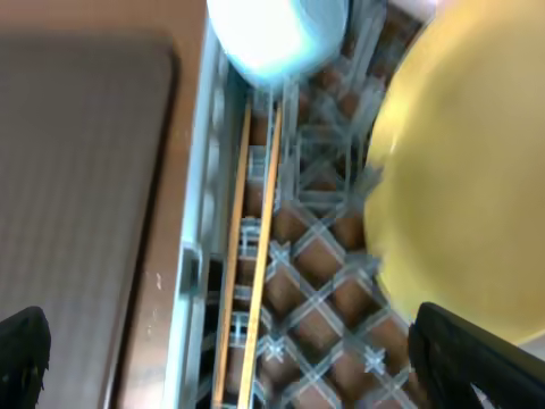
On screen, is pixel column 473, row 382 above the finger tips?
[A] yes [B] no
[B] no
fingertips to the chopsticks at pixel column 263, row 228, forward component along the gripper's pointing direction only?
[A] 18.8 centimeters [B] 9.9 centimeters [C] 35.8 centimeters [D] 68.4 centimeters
[A] 18.8 centimeters
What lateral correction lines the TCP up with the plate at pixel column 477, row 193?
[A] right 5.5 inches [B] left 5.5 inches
[A] right 5.5 inches
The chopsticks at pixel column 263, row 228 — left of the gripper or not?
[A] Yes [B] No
[B] No
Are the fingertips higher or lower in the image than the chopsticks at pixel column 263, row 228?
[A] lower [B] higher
[A] lower
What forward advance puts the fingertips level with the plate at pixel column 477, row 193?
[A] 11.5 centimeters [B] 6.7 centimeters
[A] 11.5 centimeters
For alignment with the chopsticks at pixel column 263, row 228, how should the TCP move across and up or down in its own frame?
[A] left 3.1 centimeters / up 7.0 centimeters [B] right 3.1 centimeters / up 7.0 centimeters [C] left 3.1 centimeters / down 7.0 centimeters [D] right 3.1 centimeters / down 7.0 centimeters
[D] right 3.1 centimeters / down 7.0 centimeters
